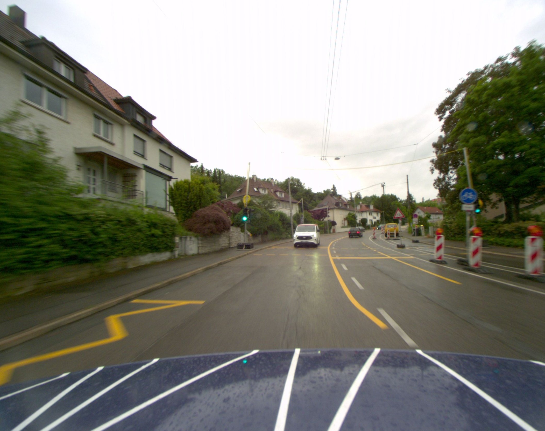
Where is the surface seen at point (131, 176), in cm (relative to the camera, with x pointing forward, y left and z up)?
(1558, 840, 229)

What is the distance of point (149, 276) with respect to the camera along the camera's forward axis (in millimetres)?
8241

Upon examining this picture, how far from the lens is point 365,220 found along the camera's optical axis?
71.5 metres

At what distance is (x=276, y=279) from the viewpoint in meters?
7.86

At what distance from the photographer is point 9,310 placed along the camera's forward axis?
522cm

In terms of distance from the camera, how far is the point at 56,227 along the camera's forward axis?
6630mm

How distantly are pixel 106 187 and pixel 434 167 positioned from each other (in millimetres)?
24658

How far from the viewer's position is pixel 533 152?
1102 centimetres

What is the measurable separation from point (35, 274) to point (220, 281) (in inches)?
170

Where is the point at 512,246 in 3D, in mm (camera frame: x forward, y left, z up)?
(11697, -13465, -1705)

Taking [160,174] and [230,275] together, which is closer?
[230,275]

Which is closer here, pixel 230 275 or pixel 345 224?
pixel 230 275

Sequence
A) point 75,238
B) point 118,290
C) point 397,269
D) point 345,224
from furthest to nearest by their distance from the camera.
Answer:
point 345,224 > point 397,269 > point 75,238 > point 118,290

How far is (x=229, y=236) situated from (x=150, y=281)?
443 inches

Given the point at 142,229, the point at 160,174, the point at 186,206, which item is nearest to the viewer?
the point at 142,229

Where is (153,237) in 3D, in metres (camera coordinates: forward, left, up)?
(10.23, 4.80, -0.96)

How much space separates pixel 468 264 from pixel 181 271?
1013 cm

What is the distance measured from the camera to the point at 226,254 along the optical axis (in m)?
14.8

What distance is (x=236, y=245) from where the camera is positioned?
1970cm

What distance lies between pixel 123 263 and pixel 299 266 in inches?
259

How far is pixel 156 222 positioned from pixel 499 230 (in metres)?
19.1

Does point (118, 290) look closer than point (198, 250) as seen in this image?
Yes

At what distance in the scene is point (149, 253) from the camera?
10215 mm
